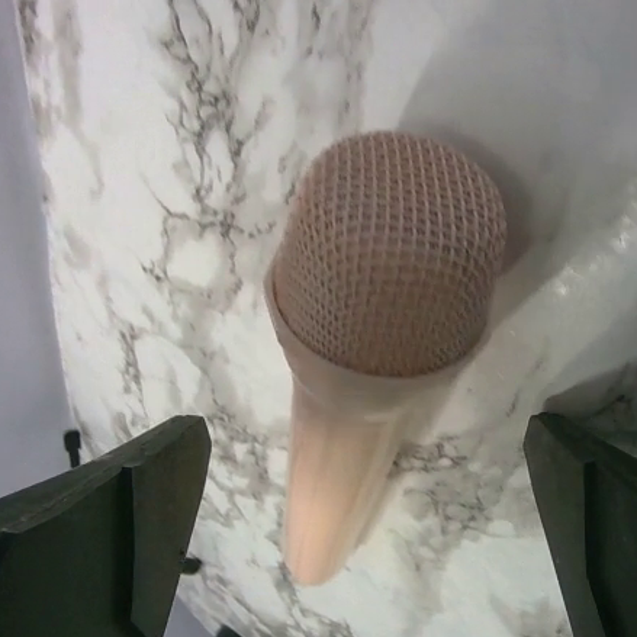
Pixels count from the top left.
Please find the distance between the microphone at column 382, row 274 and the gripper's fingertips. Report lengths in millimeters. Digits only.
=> 62
